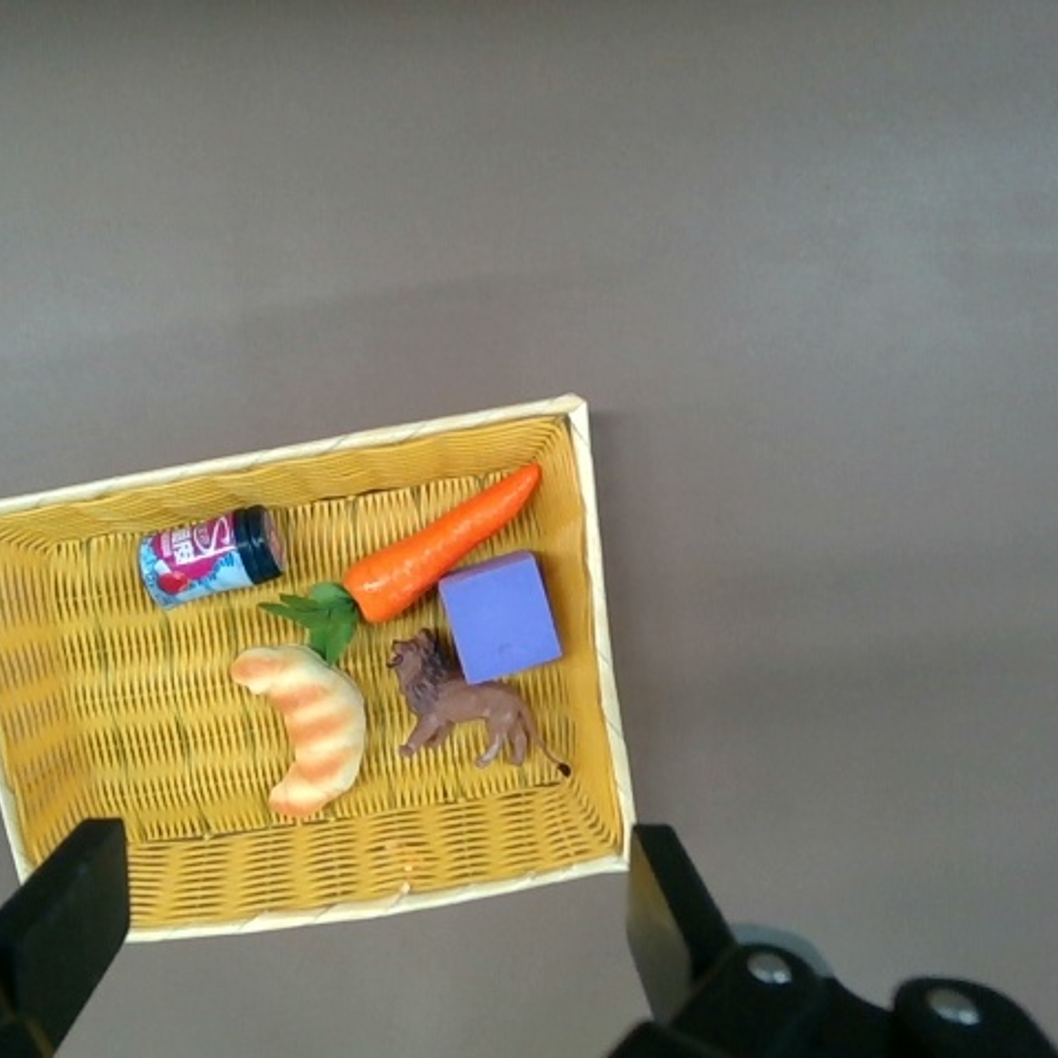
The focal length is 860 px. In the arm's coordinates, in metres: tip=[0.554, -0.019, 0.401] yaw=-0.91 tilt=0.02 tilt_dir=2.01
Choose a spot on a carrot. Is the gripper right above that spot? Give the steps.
Carrot: pixel (386, 583)
Where the gripper would land: (431, 564)
Error right in the picture ≈ -0.026 m
Error up in the picture ≈ -0.011 m
Picture right, in the arm's axes = (cos(yaw), sin(yaw)) = (cos(-0.91), sin(-0.91)) = (0.614, -0.790)
Picture up, in the arm's axes = (-sin(yaw), cos(yaw)) = (0.790, 0.614)
Move = error right * picture right + error up * picture up = -0.026 * (0.614, -0.790) + (-0.011) * (0.790, 0.614) = (-0.025, 0.014) m
Goal = tip + move = (0.554, -0.019) + (-0.025, 0.014) = (0.529, -0.005) m
Length of the move = sqrt((-0.025)^2 + 0.014^2) = 0.029 m
Lined up (within 0.02 m)? 0.029 >= 0.02, so no
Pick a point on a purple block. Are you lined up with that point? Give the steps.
Purple block: pixel (494, 600)
Where the gripper would land: (431, 564)
Error right in the picture ≈ 0.039 m
Error up in the picture ≈ -0.019 m
Picture right, in the arm's axes = (cos(yaw), sin(yaw)) = (cos(-0.91), sin(-0.91)) = (0.614, -0.790)
Picture up, in the arm's axes = (-sin(yaw), cos(yaw)) = (0.790, 0.614)
Move = error right * picture right + error up * picture up = 0.039 * (0.614, -0.790) + (-0.019) * (0.790, 0.614) = (0.009, -0.042) m
Goal = tip + move = (0.554, -0.019) + (0.009, -0.042) = (0.563, -0.061) m
Length of the move = sqrt(0.009^2 + (-0.042)^2) = 0.043 m
Lined up (within 0.02 m)? 0.043 >= 0.02, so no
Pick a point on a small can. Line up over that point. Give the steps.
Small can: pixel (225, 552)
Where the gripper would land: (431, 564)
Error right in the picture ≈ -0.122 m
Error up in the picture ≈ 0.011 m
Picture right, in the arm's axes = (cos(yaw), sin(yaw)) = (cos(-0.91), sin(-0.91)) = (0.614, -0.790)
Picture up, in the arm's axes = (-sin(yaw), cos(yaw)) = (0.790, 0.614)
Move = error right * picture right + error up * picture up = -0.122 * (0.614, -0.790) + 0.011 * (0.790, 0.614) = (-0.066, 0.103) m
Goal = tip + move = (0.554, -0.019) + (-0.066, 0.103) = (0.488, 0.084) m
Length of the move = sqrt((-0.066)^2 + 0.103^2) = 0.122 m
Lined up before moving (within 0.02 m)? 0.122 >= 0.02, so no
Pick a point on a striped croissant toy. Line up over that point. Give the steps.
Striped croissant toy: pixel (318, 699)
Where the gripper would land: (431, 564)
Error right in the picture ≈ -0.071 m
Error up in the picture ≈ -0.085 m
Picture right, in the arm's axes = (cos(yaw), sin(yaw)) = (cos(-0.91), sin(-0.91)) = (0.614, -0.790)
Picture up, in the arm's axes = (-sin(yaw), cos(yaw)) = (0.790, 0.614)
Move = error right * picture right + error up * picture up = -0.071 * (0.614, -0.790) + (-0.085) * (0.790, 0.614) = (-0.111, 0.004) m
Goal = tip + move = (0.554, -0.019) + (-0.111, 0.004) = (0.443, -0.015) m
Length of the move = sqrt((-0.111)^2 + 0.004^2) = 0.111 m
Lined up before moving (within 0.02 m)? 0.111 >= 0.02, so no
